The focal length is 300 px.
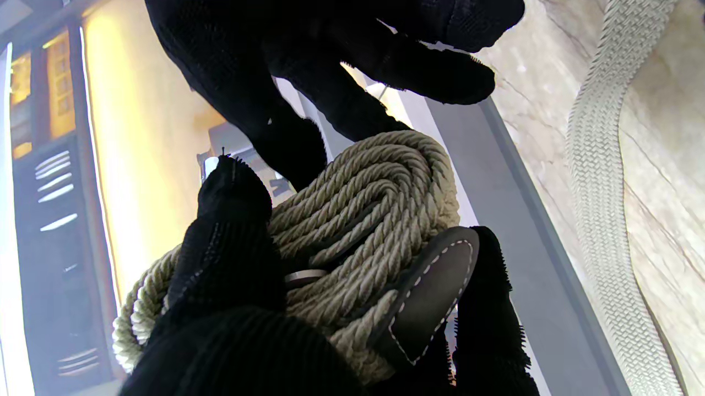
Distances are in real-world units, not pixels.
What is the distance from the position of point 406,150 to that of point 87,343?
24.60 inches

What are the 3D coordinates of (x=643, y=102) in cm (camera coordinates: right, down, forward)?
(18.4, -6.5, 18.2)

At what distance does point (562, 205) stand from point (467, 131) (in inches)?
6.05

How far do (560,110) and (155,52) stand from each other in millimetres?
636

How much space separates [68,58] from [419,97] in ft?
2.27

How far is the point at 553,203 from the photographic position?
367mm

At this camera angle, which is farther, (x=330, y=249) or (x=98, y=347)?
(x=98, y=347)

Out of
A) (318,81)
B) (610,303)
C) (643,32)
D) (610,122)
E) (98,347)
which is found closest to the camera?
(318,81)

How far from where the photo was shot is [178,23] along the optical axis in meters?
0.09

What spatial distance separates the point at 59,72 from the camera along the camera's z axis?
23.14 inches

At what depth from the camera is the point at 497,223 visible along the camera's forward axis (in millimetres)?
402

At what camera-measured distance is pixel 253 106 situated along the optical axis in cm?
9.5

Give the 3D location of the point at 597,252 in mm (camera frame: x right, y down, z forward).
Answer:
(223, 39, 263)

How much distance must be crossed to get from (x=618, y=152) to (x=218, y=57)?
270mm

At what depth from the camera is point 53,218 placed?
0.53 m

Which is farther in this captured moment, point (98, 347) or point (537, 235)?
point (98, 347)

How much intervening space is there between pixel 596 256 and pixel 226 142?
49.1 cm

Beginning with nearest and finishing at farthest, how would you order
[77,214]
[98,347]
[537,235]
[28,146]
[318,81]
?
1. [318,81]
2. [537,235]
3. [98,347]
4. [77,214]
5. [28,146]

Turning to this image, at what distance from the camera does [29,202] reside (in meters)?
0.55

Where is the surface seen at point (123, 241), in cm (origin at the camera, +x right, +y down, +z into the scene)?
(-36.4, 5.5, 49.3)

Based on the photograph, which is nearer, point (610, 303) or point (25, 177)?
point (610, 303)

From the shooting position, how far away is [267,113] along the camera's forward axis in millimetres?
96

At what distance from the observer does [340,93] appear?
141 millimetres
